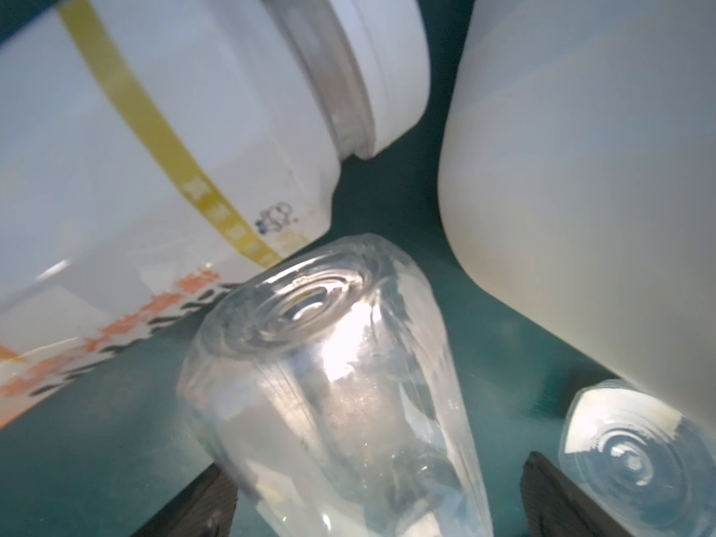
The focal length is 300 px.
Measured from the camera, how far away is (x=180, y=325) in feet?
0.375

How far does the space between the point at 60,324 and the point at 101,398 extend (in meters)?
0.080

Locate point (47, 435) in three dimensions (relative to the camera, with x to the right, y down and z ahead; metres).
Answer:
(-0.114, 0.058, 0.115)

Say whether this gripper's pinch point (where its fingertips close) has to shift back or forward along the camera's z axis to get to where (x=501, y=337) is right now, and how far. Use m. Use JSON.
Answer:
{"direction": "forward", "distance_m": 0.055}

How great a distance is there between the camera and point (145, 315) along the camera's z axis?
0.209ft

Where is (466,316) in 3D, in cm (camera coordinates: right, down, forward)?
(5.2, 2.2, 13.8)

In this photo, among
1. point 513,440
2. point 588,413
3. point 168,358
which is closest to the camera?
point 168,358

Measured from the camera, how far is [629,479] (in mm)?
120

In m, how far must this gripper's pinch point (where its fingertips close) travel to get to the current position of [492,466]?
0.122

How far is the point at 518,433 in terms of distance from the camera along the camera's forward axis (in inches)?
6.53

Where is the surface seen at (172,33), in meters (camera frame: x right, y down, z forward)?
(-0.029, -0.035, 0.053)

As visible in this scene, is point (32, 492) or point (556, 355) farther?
point (556, 355)

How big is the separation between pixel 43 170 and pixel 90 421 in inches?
4.24

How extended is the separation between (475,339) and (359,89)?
0.119 metres

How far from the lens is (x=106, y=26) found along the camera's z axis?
0.052 metres

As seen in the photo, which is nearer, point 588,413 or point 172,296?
point 172,296

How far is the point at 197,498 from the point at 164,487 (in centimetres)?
7.8

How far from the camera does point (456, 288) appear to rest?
133mm

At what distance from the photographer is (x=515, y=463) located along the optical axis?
0.171 meters

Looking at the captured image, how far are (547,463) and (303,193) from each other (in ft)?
0.303

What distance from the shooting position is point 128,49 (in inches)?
2.02

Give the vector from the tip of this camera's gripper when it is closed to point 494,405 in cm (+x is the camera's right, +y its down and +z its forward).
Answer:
(7.0, 1.3, 6.6)

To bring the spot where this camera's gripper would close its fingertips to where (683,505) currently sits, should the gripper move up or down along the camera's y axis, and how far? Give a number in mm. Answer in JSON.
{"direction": "down", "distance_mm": 29}

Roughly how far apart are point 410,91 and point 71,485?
0.587 feet

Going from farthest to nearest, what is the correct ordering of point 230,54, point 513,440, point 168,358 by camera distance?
point 513,440, point 168,358, point 230,54

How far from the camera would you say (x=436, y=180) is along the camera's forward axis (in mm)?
119

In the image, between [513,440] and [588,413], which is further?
[513,440]
